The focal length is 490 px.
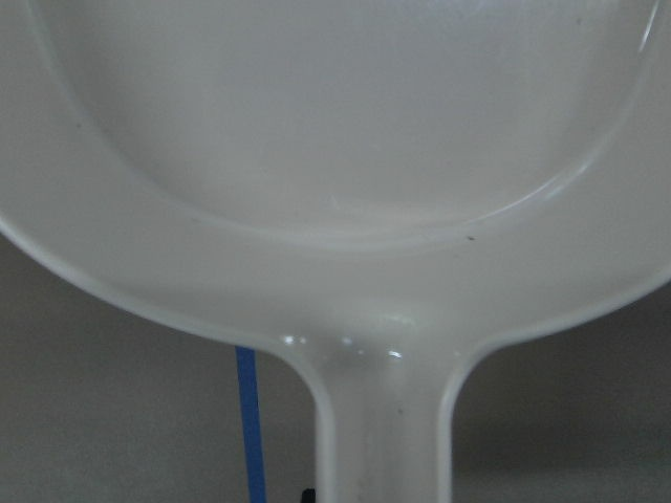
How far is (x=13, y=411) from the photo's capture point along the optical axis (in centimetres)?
28.1

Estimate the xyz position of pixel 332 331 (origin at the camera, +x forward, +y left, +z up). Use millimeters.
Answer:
(122, 1, -19)

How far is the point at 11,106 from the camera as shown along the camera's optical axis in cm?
13.0

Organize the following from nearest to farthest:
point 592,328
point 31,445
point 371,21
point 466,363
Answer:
1. point 466,363
2. point 371,21
3. point 592,328
4. point 31,445

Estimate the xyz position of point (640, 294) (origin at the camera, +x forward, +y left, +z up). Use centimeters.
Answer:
(12.3, -7.7, -1.0)

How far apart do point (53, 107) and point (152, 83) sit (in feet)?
0.094

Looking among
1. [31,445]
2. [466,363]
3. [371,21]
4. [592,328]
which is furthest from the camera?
[31,445]

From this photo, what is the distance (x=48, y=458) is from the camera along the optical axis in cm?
29.1

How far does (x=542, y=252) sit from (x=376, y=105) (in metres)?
0.068

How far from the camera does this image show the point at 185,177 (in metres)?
0.153

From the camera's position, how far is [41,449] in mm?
289

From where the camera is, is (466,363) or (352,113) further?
(352,113)

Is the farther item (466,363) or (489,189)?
(489,189)

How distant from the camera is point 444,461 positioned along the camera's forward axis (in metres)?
0.116

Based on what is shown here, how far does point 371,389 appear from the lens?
11.6cm

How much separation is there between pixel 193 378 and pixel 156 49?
18.2 cm

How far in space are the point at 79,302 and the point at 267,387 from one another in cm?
11.1

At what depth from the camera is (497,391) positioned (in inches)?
10.61

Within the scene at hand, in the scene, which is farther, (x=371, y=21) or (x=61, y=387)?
(x=61, y=387)

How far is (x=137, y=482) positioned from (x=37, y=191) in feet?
0.775

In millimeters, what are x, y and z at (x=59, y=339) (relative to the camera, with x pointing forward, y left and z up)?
(266, 151, -46)

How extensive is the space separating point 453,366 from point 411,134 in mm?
77

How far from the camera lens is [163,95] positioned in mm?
152
